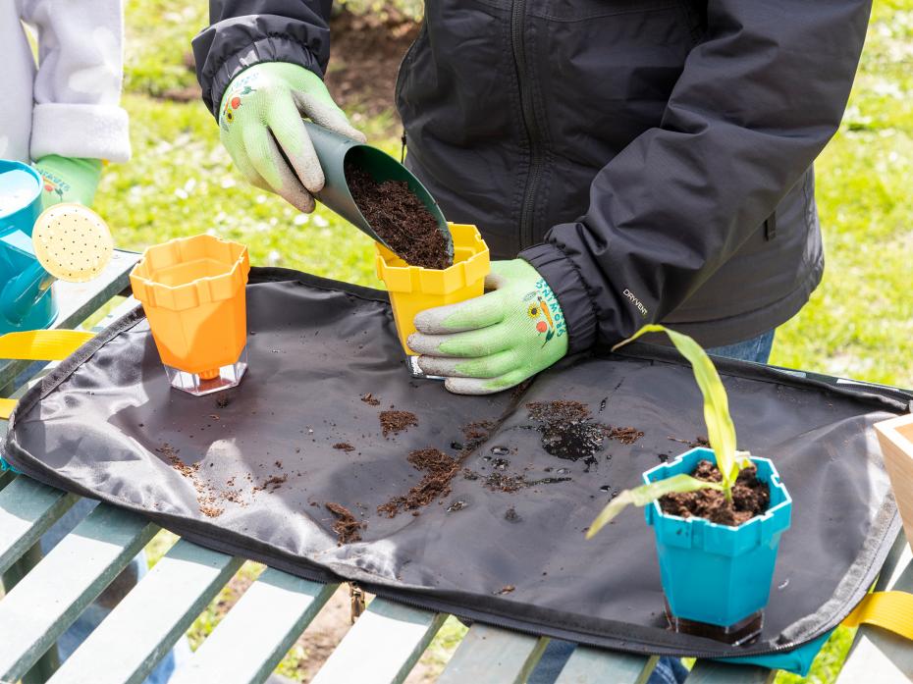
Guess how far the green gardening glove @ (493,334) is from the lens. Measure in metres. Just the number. 1.28
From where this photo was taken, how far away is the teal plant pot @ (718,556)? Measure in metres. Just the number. 0.99
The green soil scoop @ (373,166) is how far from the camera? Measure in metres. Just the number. 1.34
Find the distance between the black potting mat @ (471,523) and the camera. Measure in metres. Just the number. 1.13
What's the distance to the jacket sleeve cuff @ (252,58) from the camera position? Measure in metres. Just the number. 1.43
